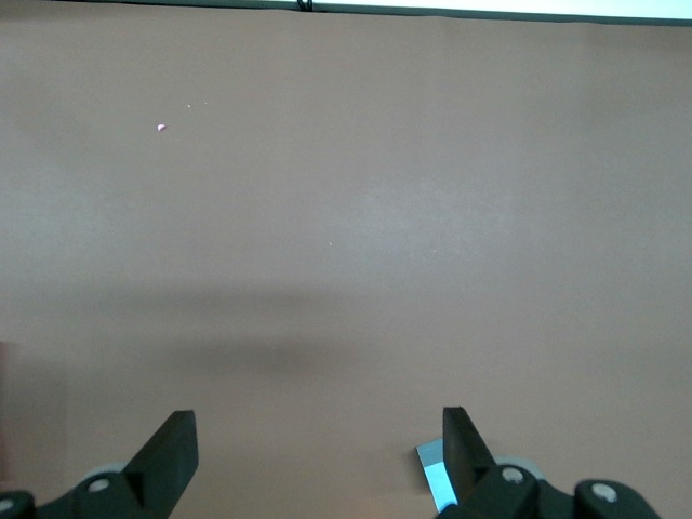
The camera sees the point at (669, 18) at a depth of 54.4 cm.
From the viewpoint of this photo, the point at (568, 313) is 55.3 cm away.
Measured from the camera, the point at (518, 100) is 54.9 cm away.
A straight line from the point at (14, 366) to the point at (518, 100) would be 75.7 cm long.
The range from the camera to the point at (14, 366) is 55.3 cm.
